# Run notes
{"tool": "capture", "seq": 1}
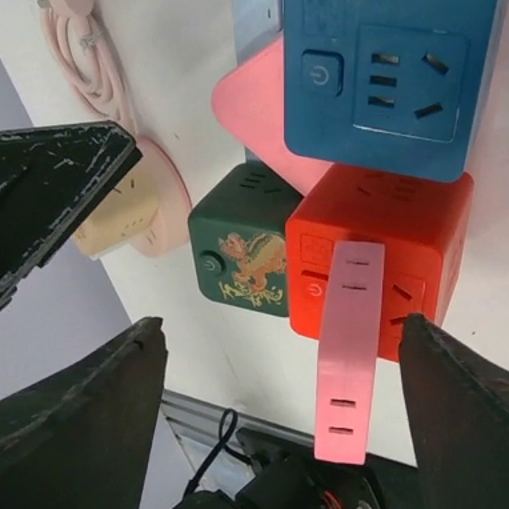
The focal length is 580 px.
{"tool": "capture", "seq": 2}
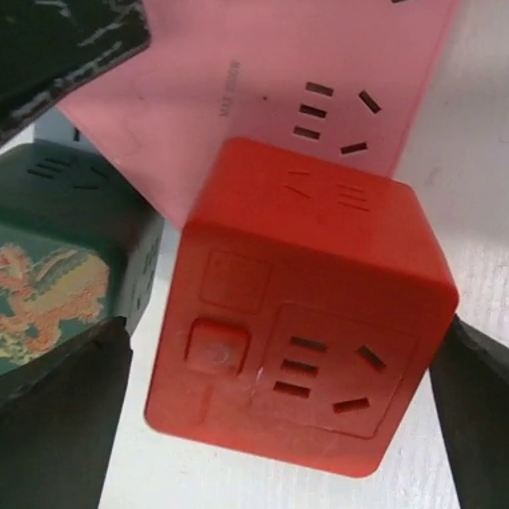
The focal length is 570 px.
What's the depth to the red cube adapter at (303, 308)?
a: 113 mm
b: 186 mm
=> a
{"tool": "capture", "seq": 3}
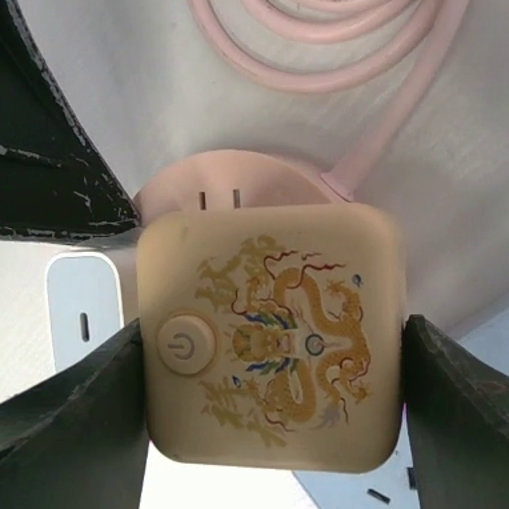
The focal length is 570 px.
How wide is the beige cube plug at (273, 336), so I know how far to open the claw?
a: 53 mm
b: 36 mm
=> a
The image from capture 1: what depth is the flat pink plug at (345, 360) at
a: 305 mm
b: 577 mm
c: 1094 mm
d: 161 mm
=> d
